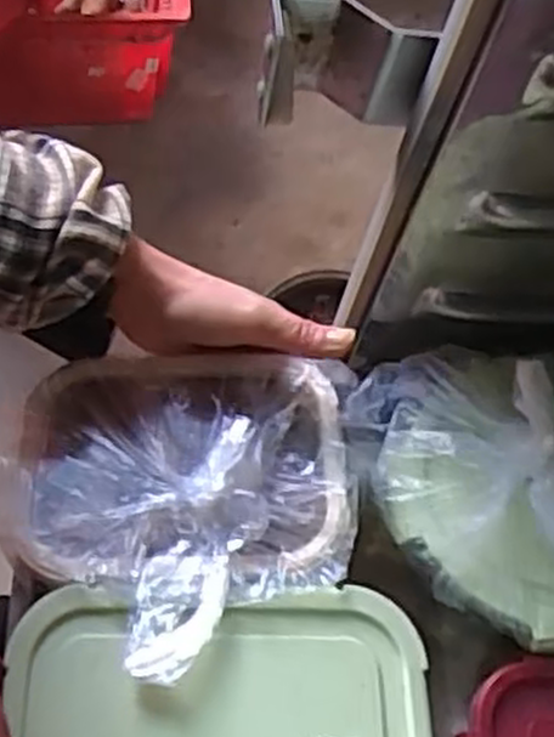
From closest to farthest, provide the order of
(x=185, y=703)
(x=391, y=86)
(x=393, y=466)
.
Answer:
(x=391, y=86) < (x=185, y=703) < (x=393, y=466)

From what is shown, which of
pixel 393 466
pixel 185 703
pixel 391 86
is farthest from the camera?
pixel 393 466

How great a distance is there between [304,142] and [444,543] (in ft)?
3.806

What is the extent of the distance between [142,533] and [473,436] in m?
0.165

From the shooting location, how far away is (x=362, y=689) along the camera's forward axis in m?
0.444

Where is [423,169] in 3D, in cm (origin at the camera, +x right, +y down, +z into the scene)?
(6.3, -8.6, 40.3)

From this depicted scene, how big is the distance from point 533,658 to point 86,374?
0.261m

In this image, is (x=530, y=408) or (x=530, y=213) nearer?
(x=530, y=213)

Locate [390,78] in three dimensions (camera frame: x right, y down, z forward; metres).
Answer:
(0.048, -0.121, 0.387)

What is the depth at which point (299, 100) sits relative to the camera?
4.785 ft

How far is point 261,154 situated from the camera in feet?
5.326

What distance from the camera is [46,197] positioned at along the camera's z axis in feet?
1.469

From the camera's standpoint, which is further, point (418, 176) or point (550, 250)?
point (550, 250)

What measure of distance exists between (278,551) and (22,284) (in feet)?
0.582

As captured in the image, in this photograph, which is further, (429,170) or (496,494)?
(496,494)

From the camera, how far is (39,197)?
1.465 ft

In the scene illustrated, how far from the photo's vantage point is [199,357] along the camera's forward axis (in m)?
0.520

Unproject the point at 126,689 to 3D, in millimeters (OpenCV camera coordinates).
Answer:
(-67, 141, 432)

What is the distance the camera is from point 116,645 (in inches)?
17.37

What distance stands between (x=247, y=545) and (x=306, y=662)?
0.187ft

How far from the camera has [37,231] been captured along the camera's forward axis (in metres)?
0.442

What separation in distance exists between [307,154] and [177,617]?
1200mm

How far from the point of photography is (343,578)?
0.456 m
